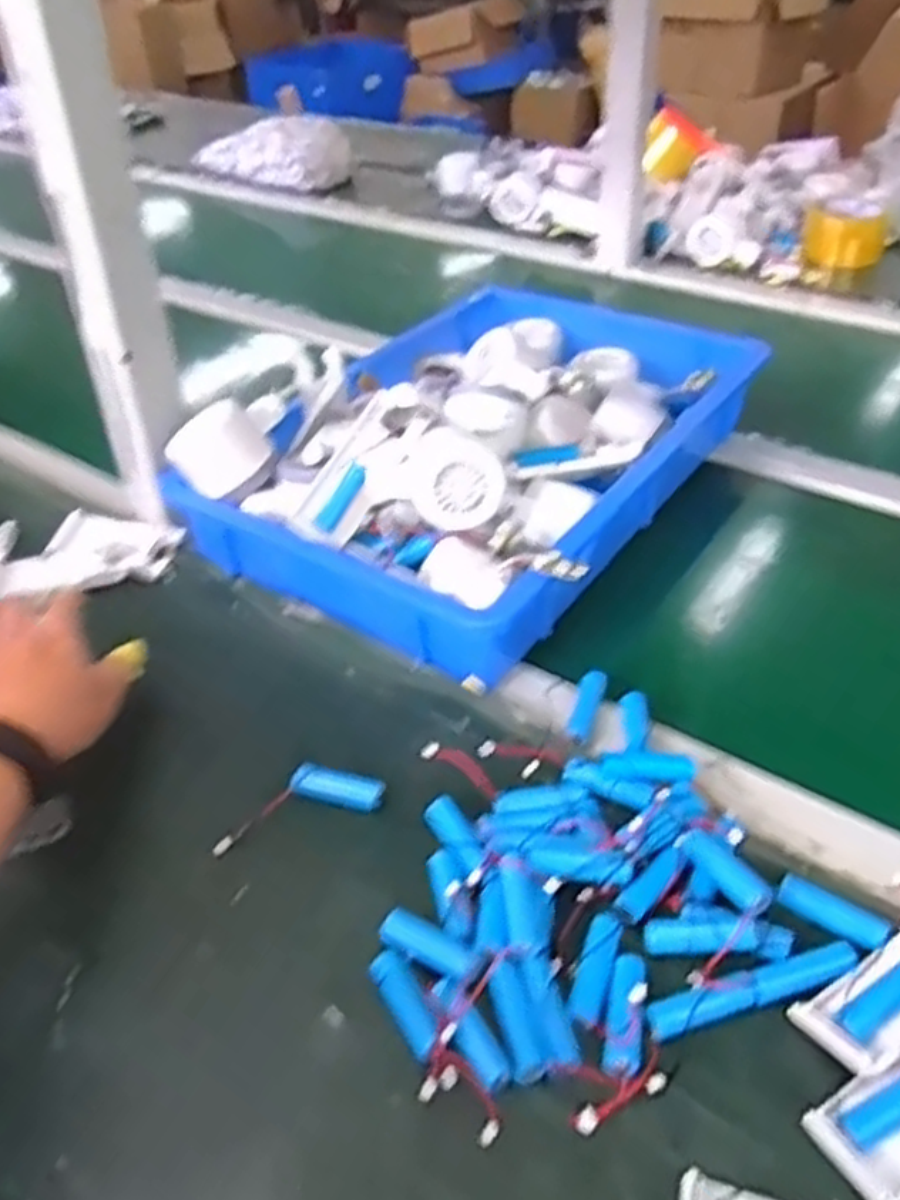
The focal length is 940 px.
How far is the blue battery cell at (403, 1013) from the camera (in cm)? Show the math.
Edges: (378, 953), (432, 1052)
Actual size ≈ 5.0 cm
Size in the image = √((432 - 378)² + (1052 - 953)²) = 113 px
Depth = focal length × actual size / size in the image = 940 × 5.0 / 113 = 41.6 cm
